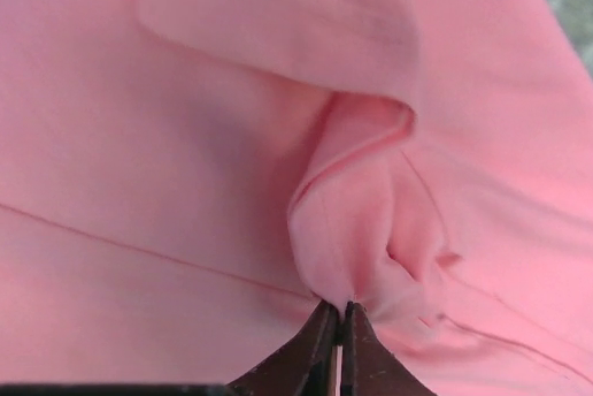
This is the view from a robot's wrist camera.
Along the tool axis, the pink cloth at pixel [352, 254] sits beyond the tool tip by 2 cm.
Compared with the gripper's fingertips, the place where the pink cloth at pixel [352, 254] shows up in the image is higher.
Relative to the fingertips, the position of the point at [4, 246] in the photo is higher.
